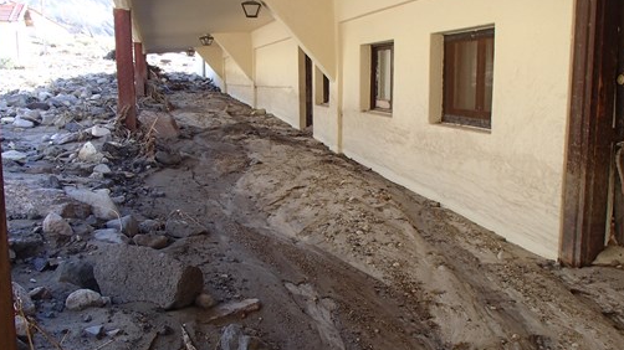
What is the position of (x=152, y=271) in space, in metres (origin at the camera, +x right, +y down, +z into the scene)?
(-0.88, 0.53, 3.40)

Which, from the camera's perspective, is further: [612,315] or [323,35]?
[323,35]

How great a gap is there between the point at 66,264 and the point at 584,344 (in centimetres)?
293

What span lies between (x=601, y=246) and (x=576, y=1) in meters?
1.61

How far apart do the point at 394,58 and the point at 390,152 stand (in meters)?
1.08

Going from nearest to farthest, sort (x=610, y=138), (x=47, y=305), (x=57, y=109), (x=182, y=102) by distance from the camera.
1. (x=47, y=305)
2. (x=610, y=138)
3. (x=57, y=109)
4. (x=182, y=102)

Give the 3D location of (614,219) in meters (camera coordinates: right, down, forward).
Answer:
(2.00, 0.29, 3.90)

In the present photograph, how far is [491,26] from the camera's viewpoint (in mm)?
5041

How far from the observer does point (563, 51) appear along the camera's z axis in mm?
3927

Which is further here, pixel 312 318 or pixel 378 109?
pixel 378 109

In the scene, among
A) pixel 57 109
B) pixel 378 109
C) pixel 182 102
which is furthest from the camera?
pixel 182 102

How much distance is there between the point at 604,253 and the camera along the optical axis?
3.91 metres

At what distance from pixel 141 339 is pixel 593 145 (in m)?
2.90

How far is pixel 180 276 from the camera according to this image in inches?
130

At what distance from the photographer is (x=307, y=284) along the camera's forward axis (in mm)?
3884

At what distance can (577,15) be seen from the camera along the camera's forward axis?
3.75 meters

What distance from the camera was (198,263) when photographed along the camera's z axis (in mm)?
4061

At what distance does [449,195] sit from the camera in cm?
567

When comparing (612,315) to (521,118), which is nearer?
(612,315)

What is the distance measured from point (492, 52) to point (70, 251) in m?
3.73

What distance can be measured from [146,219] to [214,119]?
820cm

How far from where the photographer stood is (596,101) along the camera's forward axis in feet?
12.2

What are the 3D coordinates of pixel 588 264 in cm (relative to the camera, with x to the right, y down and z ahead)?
(183, 60, 390)
